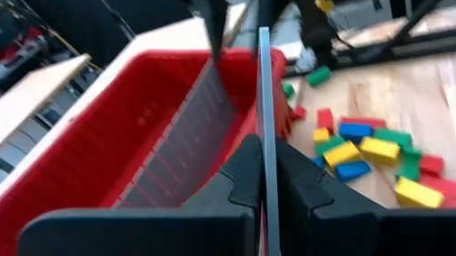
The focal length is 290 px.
Prompt: What horizontal direction, left or right, takes the red block at (431, 161) to the green block at (319, 76) in this picture?
Response: left

Prompt: Toward the red block at (431, 161), how far does the yellow block at (379, 150) need to go in each camera direction: left/right, up/down, forward/back? Use inches. Use signs: + is right and up and forward.
Response: (+2.6, -0.4, -1.7)

Prompt: if the fingers only open to 4 inches, is the yellow block at (379, 150) too wide for them? Return a boolean.
Response: false

Prompt: So to get the green block at (319, 76) to the red block at (431, 161), are we moving it closer to the camera or farther from the camera?
Response: closer

